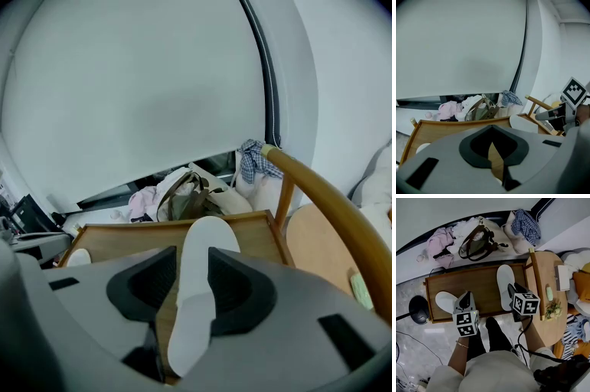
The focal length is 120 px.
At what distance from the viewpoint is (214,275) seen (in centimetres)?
8.6

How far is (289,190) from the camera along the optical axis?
0.485 feet

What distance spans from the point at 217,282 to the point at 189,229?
174mm

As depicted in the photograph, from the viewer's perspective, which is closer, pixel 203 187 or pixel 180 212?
pixel 203 187

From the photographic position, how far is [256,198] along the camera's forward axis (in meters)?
0.49

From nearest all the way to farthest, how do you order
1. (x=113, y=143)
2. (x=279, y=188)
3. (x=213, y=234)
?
(x=213, y=234), (x=279, y=188), (x=113, y=143)

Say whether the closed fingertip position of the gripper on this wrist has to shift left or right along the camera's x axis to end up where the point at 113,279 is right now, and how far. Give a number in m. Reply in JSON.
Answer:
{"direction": "left", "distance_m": 0.031}

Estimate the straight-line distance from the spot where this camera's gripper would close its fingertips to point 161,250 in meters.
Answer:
0.03

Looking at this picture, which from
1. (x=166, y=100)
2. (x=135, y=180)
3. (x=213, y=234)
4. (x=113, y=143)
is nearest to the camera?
(x=213, y=234)

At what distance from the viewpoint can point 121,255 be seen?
24.1cm

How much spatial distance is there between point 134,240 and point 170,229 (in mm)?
107

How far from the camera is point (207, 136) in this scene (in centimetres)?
53.1

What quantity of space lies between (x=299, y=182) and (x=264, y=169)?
305mm

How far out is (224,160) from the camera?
33.29 inches

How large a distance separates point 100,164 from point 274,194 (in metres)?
0.93

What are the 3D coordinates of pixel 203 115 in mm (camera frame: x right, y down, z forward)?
(38, -369, 461)

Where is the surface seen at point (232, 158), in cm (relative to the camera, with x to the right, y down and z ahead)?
(26.0, -26.9, 77.9)

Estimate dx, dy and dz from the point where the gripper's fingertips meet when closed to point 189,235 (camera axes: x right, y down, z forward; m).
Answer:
(-0.003, 0.023, 0.101)

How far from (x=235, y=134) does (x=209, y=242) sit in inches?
21.42

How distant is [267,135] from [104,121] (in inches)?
33.62

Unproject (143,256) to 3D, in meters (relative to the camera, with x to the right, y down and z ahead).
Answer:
(-0.038, 0.044, 0.074)

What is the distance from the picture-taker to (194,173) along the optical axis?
1.697ft

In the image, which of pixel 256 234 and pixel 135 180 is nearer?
pixel 256 234

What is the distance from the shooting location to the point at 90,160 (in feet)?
1.85

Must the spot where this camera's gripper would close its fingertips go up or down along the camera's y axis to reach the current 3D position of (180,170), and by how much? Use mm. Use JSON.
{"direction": "up", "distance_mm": 184}

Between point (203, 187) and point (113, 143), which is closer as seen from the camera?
point (203, 187)

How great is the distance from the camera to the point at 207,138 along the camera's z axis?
0.54 m
